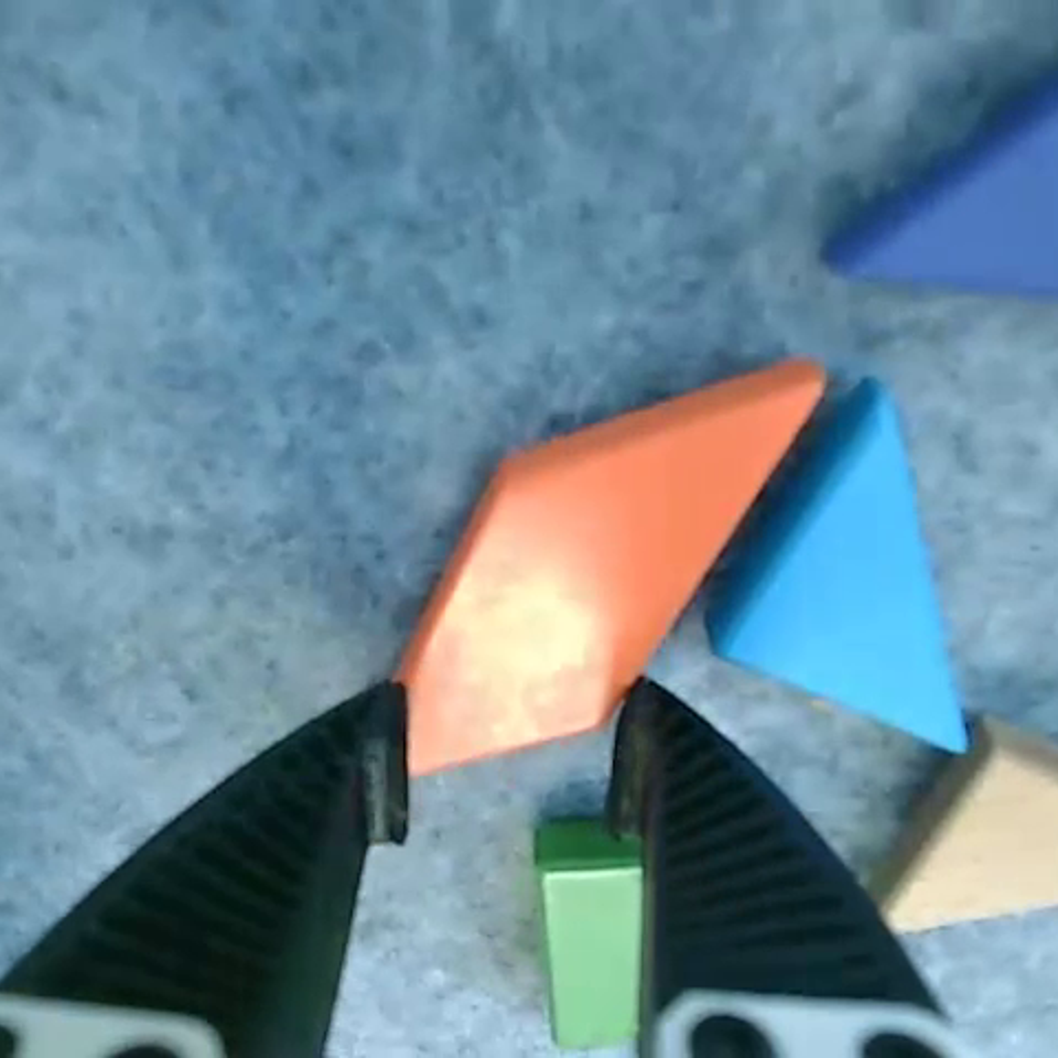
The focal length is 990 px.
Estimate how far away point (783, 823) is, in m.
0.10
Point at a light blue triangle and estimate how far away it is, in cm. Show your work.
Pixel: (840, 583)
Opposite edges: (706, 610), (928, 562)
Apparent size = sqrt((928 - 706)^2 + (610 - 562)^2) = 227 px
True size ≈ 2.5 cm
Depth = focal length * true size / apparent size = 990 * 2.5 / 227 = 10.9 cm
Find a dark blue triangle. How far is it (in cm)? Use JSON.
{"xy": [1039, 199], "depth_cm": 9.0}
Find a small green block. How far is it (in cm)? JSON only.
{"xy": [587, 959], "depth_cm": 13.4}
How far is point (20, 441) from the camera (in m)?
0.12
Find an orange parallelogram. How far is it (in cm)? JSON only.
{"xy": [598, 574], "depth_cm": 11.3}
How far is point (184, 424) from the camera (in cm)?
11.5
